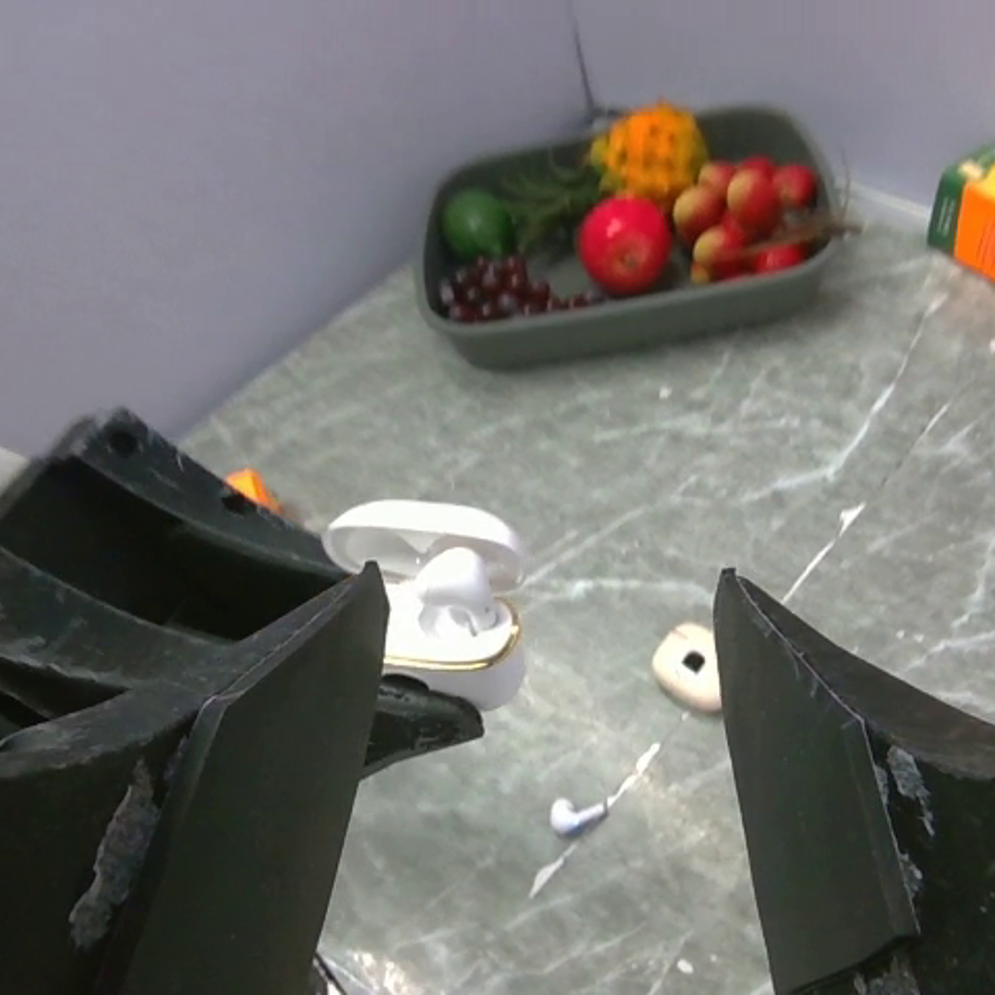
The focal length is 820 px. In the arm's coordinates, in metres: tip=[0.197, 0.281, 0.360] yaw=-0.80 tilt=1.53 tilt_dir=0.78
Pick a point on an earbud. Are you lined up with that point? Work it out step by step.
Earbud: at (450, 585)
Spot straight below the gripper: (707, 930)
Gap right in the image ≈ -0.031 m
Gap up in the image ≈ 0.024 m
Image right, in the arm's axes = (cos(yaw), sin(yaw)) = (cos(-0.80), sin(-0.80)) = (0.697, -0.717)
Image up, in the arm's axes = (-sin(yaw), cos(yaw)) = (0.717, 0.697)
Move = gap right × image right + gap up × image up = -0.031 × (0.697, -0.717) + 0.024 × (0.717, 0.697) = (-0.004, 0.039) m
New position = tip + move = (0.197, 0.281) + (-0.004, 0.039) = (0.193, 0.320) m
Length of the move = √((-0.004)² + 0.039²) = 0.039 m
Lined up (within 0.02 m)? 0.039 ≥ 0.02, so no
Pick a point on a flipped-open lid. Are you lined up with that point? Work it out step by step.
Flipped-open lid: at (396, 533)
Spot straight below the gripper: (707, 930)
Gap right in the image ≈ -0.046 m
Gap up in the image ≈ 0.039 m
Image right, in the arm's axes = (cos(yaw), sin(yaw)) = (cos(-0.80), sin(-0.80)) = (0.697, -0.717)
Image up, in the arm's axes = (-sin(yaw), cos(yaw)) = (0.717, 0.697)
Move = gap right × image right + gap up × image up = -0.046 × (0.697, -0.717) + 0.039 × (0.717, 0.697) = (-0.004, 0.060) m
New position = tip + move = (0.197, 0.281) + (-0.004, 0.060) = (0.193, 0.341) m
Length of the move = √((-0.004)² + 0.060²) = 0.060 m
Lined up (within 0.02 m)? 0.060 ≥ 0.02, so no
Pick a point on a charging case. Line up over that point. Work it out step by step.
Charging case: at (479, 668)
Spot straight below the gripper: (707, 930)
Gap right in the image ≈ -0.027 m
Gap up in the image ≈ 0.010 m
Image right, in the arm's axes = (cos(yaw), sin(yaw)) = (cos(-0.80), sin(-0.80)) = (0.697, -0.717)
Image up, in the arm's axes = (-sin(yaw), cos(yaw)) = (0.717, 0.697)
Move = gap right × image right + gap up × image up = -0.027 × (0.697, -0.717) + 0.010 × (0.717, 0.697) = (-0.012, 0.026) m
New position = tip + move = (0.197, 0.281) + (-0.012, 0.026) = (0.185, 0.307) m
Length of the move = √((-0.012)² + 0.026²) = 0.029 m
Lined up before moving (within 0.02 m)? 0.029 ≥ 0.02, so no
